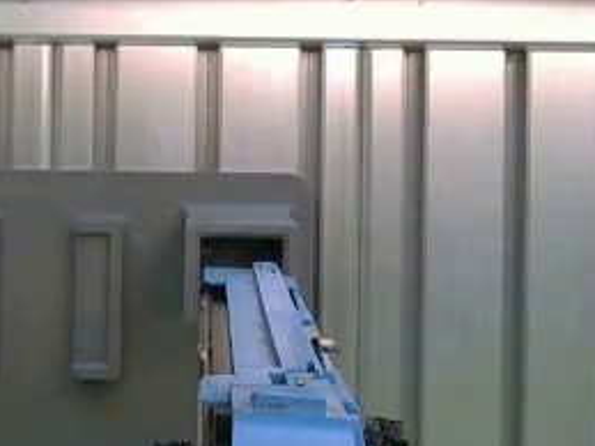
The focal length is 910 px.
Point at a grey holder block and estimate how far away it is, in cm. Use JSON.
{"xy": [95, 233], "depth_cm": 33.4}
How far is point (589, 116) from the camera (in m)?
0.352
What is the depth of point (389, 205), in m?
0.351
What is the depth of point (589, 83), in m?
0.352
